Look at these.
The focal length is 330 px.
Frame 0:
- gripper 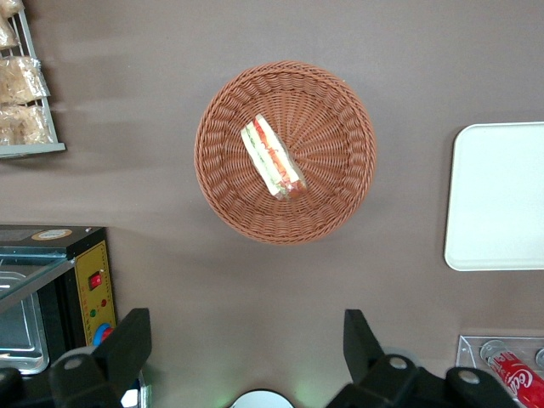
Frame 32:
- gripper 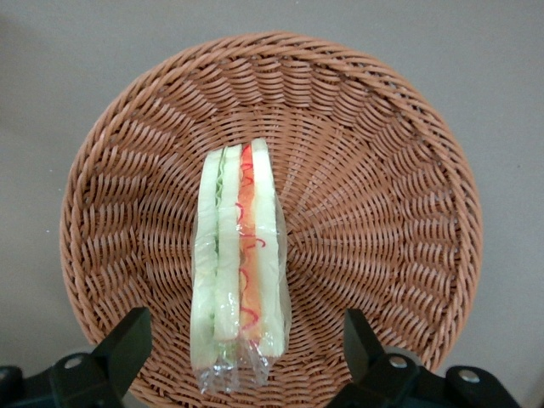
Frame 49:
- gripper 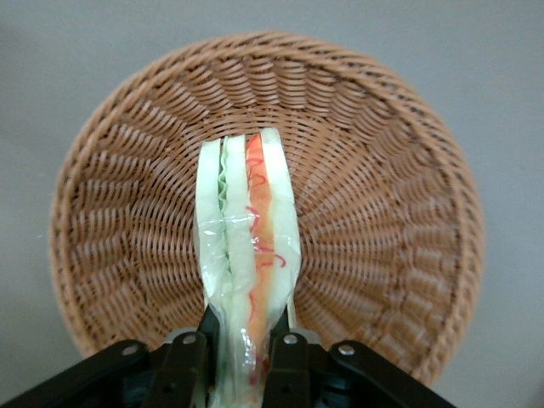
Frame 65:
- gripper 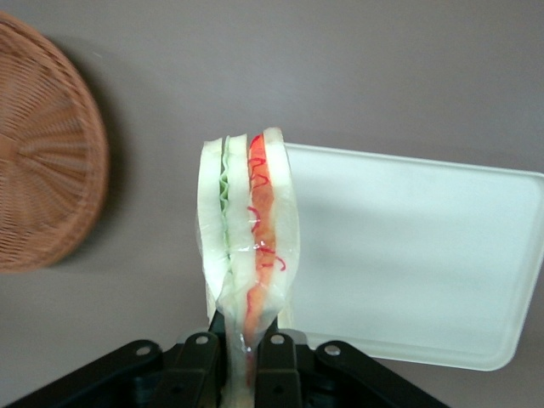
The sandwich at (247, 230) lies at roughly 145 millimeters from the camera.
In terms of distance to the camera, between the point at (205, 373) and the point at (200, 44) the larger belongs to the point at (200, 44).
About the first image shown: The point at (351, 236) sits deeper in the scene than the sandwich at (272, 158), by 127 millimeters.
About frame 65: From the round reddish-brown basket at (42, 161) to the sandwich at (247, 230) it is 379 millimeters.
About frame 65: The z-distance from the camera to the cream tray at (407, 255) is 415 millimeters.
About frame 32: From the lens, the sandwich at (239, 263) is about 177 millimeters away.
